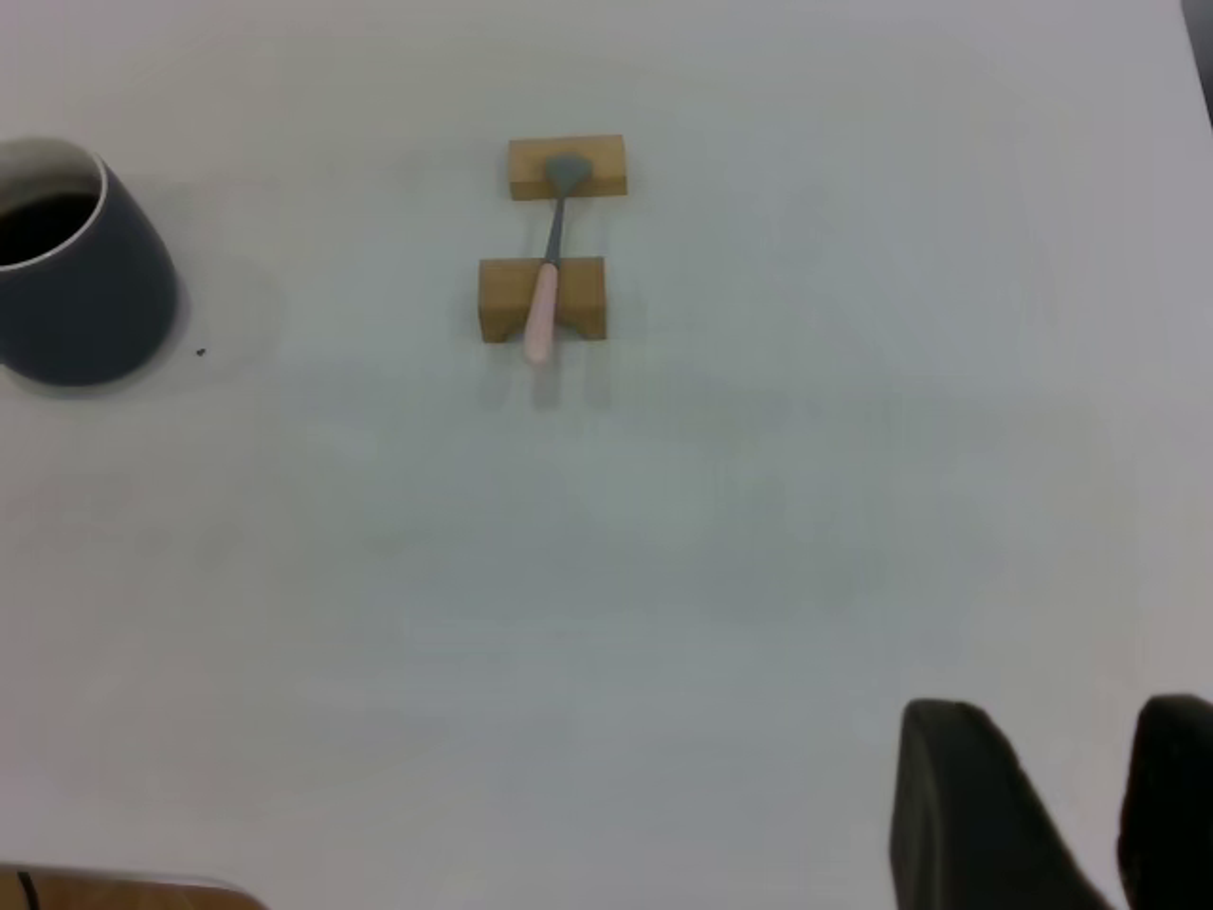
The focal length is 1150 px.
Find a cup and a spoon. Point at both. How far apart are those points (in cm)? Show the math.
Cup: pixel (78, 273), depth ≈ 49.2 cm
Spoon: pixel (546, 287), depth ≈ 52.9 cm
Difference across the image ≈ 19.6 cm
Depth difference = 52.9 - 49.2 = 3.7 cm
Total distance = √(difference across the image² + depth difference²) = √(19.6² + 3.7²) = 19.9 cm
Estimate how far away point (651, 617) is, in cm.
49.0
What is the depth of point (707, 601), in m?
0.493
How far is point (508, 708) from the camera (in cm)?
47.2
